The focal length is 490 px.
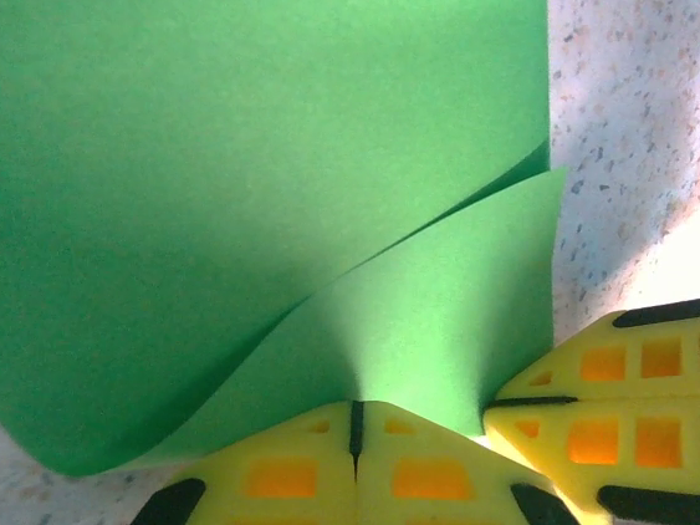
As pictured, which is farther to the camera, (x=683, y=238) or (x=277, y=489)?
(x=683, y=238)

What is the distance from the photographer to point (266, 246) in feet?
0.23

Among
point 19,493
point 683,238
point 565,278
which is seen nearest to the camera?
point 19,493

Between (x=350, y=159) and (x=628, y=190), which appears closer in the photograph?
(x=350, y=159)

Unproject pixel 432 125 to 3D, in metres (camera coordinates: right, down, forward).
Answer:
(0.014, -0.023, 0.081)

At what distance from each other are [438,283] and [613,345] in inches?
1.95

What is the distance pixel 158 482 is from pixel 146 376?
0.02 meters

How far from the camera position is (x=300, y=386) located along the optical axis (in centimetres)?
8.3

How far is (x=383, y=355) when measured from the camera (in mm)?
93

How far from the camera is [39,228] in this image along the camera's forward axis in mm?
54

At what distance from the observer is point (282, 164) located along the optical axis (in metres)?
0.07

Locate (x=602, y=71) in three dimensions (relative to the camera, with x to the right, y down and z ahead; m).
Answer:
(0.055, -0.041, 0.103)

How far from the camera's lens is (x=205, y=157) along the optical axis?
62 millimetres

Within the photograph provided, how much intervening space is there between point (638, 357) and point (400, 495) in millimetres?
70

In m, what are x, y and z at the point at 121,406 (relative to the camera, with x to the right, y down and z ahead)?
(-0.032, 0.020, 0.067)

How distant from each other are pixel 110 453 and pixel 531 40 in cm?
9.7

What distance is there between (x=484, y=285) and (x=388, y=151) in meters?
0.04

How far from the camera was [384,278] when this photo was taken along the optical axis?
0.282 feet

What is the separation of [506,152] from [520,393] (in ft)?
0.19

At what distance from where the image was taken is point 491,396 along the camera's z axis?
12.1 cm

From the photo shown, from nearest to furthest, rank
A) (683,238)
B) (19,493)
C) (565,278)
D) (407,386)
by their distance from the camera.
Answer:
(19,493) → (407,386) → (565,278) → (683,238)

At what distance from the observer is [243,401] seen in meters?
0.08

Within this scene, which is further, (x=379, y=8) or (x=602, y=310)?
(x=602, y=310)
